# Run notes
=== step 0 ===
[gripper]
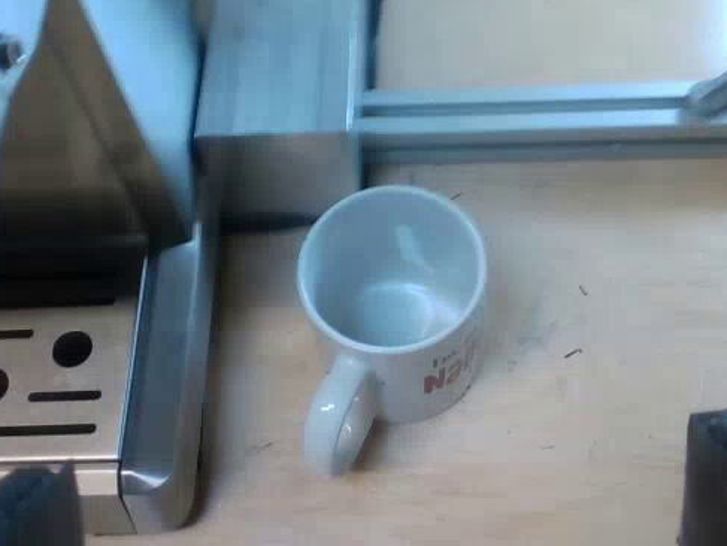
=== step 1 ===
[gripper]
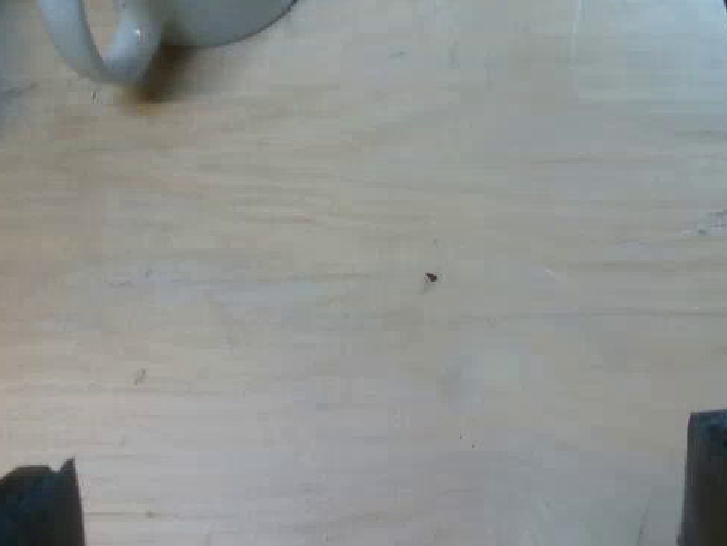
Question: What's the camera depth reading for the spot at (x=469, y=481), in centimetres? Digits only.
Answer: 26.4

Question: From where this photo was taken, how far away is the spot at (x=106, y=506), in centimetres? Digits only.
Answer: 26.7

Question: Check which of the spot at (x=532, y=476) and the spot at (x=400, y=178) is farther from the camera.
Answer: spot at (x=400, y=178)

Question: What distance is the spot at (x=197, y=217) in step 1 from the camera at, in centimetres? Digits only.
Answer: 31.3

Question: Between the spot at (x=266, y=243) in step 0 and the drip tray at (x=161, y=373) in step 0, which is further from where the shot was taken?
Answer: spot at (x=266, y=243) in step 0

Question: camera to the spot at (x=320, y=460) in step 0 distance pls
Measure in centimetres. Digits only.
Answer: 38.3

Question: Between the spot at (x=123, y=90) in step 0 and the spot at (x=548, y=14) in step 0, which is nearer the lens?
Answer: spot at (x=123, y=90) in step 0

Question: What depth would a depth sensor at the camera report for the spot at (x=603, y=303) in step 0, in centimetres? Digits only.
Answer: 47.5

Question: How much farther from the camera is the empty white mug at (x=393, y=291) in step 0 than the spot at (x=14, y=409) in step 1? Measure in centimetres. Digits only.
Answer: 17.9

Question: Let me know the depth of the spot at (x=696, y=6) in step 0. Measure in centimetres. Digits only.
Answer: 56.7

